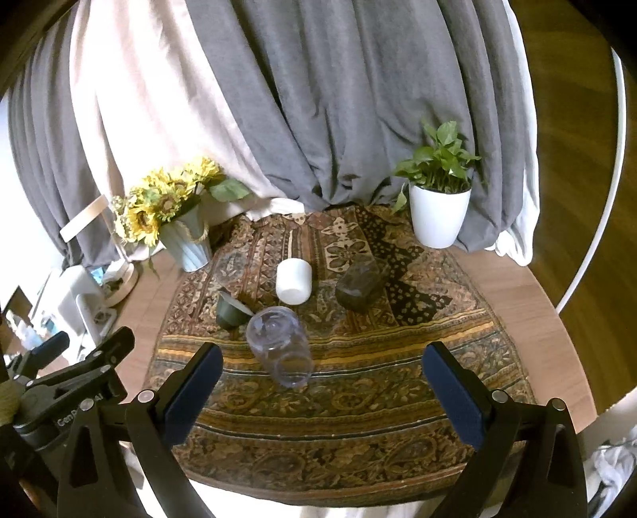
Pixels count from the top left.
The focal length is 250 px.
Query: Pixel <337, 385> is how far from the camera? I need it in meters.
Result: Approximately 0.327 meters
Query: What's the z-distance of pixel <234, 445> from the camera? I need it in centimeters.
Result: Approximately 26.5 centimeters
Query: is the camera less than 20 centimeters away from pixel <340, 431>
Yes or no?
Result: No
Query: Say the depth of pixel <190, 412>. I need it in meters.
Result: Approximately 0.074 meters
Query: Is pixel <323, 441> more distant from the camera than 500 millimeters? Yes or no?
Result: No
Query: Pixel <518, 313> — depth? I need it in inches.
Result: Approximately 13.8 inches
